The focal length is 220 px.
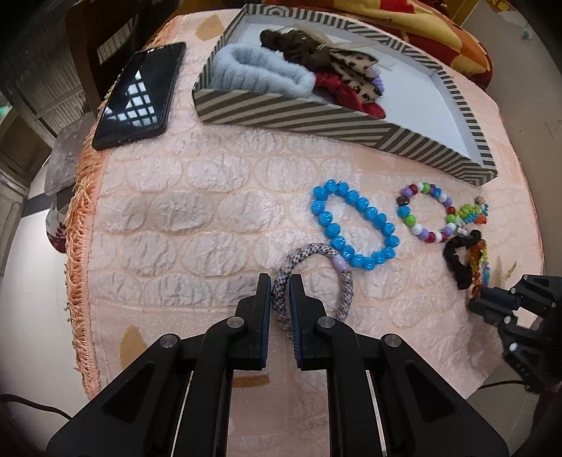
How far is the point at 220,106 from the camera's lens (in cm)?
13.0

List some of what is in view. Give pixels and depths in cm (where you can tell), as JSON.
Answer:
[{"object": "striped box", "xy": [316, 120], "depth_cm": 14.0}, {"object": "black phone", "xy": [140, 94], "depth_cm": 14.3}, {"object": "blue bead bracelet", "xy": [351, 225]}, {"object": "speckled grey rope bracelet", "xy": [346, 291]}, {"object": "scrunchie", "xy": [457, 259], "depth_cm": 14.2}, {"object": "multicolour bead bracelet", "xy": [425, 211]}]

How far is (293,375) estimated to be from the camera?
0.376 feet

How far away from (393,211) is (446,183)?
0.301 feet

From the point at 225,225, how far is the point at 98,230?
100mm

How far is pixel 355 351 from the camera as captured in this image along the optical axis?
6.2 centimetres

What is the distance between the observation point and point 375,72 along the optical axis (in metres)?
0.14

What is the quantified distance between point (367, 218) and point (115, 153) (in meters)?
0.20

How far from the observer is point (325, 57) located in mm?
144

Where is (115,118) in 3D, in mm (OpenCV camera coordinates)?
(-147, -100, 135)

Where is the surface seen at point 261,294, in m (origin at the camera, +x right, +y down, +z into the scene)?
(-0.008, 0.032, 0.105)

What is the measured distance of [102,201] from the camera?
122mm

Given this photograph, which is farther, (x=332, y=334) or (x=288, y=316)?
(x=288, y=316)

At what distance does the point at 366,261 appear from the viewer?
5.31 inches

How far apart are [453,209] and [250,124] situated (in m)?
0.20

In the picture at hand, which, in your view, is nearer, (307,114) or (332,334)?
(332,334)

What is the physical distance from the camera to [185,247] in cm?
12.7

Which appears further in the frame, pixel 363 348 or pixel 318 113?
pixel 318 113
